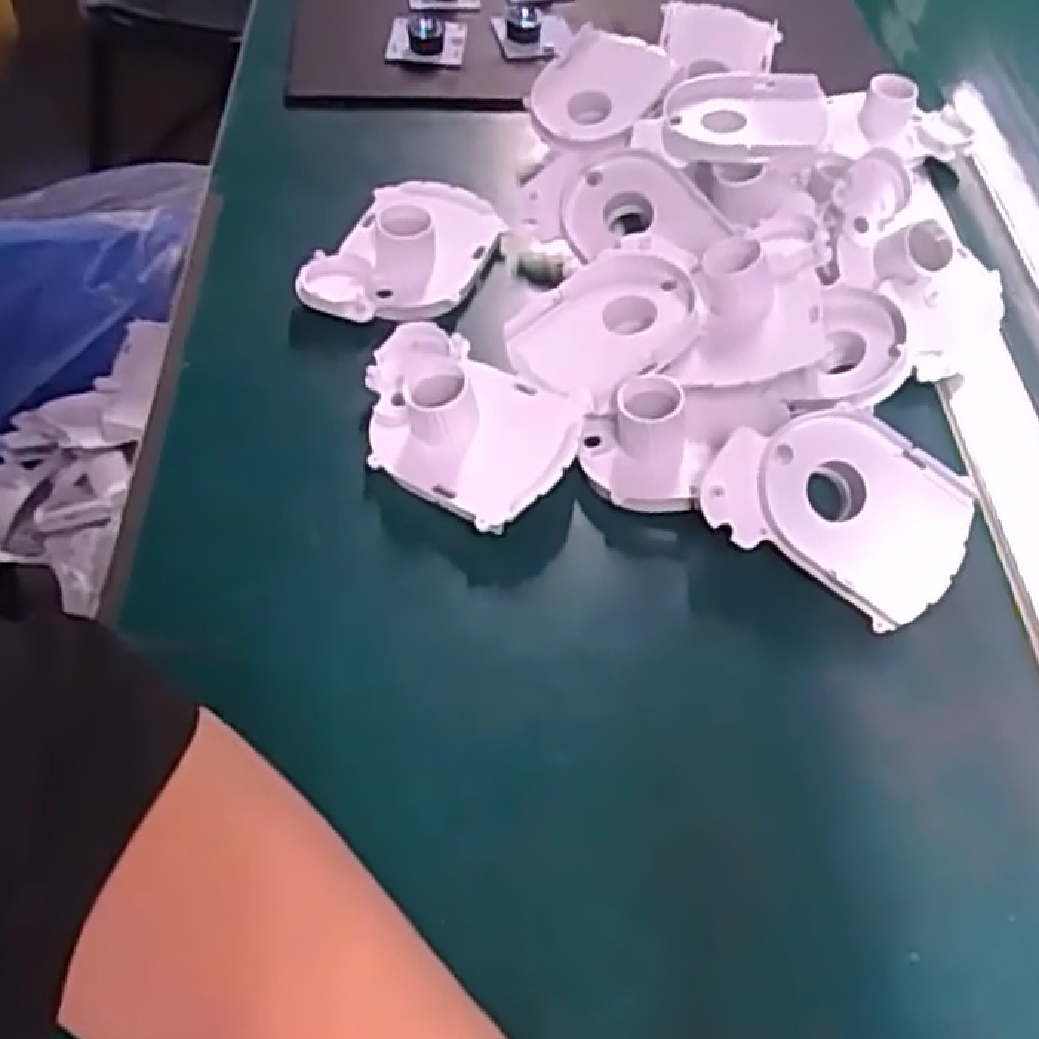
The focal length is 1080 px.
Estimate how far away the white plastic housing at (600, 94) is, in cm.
57.8
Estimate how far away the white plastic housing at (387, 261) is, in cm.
51.8
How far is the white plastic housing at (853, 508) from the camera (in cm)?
42.2
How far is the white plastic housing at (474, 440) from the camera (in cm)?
44.5
